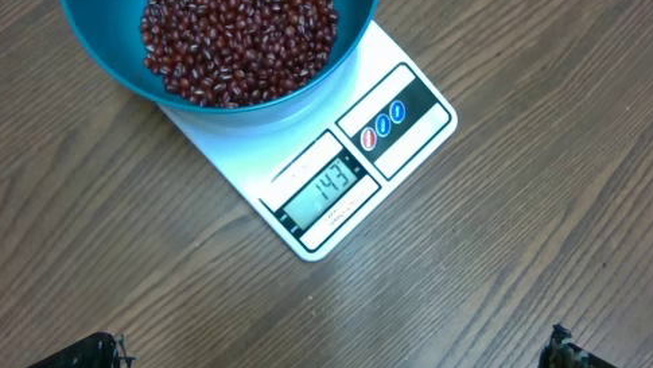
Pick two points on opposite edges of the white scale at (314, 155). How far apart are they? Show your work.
Real span ≈ 14.9 cm
Edge pixels: (236, 187), (392, 42)
Span in the image = √((392 − 236)² + (187 − 42)²) = 213 px
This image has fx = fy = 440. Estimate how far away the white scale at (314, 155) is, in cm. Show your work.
Distance from the camera = focal length × real span / span in the image = 440 × 14.9 / 213 = 30.8 cm
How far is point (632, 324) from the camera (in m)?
0.32
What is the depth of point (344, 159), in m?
0.30
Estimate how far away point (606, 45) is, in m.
0.35
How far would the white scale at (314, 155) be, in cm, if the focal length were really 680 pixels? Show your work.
Distance from the camera = focal length × real span / span in the image = 680 × 14.9 / 213 = 47.6 cm
